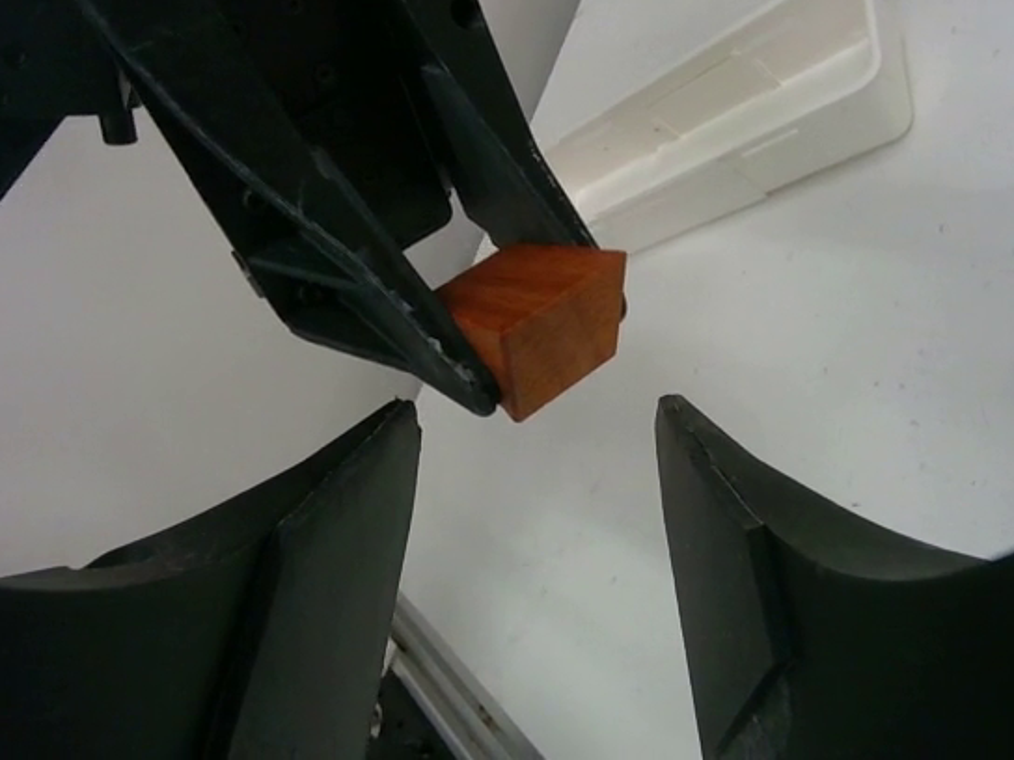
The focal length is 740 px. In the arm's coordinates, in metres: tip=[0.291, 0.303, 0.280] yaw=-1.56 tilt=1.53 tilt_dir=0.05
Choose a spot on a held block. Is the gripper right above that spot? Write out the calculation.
Held block: pixel (547, 319)
Going straight down, the gripper lands at: (536, 413)
Gap right in the picture: about 0.015 m
Gap up in the picture: about 0.009 m
Picture right, in the arm's axes = (cos(yaw), sin(yaw)) = (cos(-1.56), sin(-1.56)) = (0.011, -1.000)
Picture up, in the arm's axes = (-sin(yaw), cos(yaw)) = (1.000, 0.011)
Move = gap right * picture right + gap up * picture up = 0.015 * (0.011, -1.000) + 0.009 * (1.000, 0.011) = (0.009, -0.015) m
Goal = tip + move = (0.291, 0.303) + (0.009, -0.015) = (0.300, 0.288) m
Distance to move = sqrt(0.009^2 + (-0.015)^2) = 0.017 m
Lined up (within 0.02 m)? 0.017 < 0.02, so yes
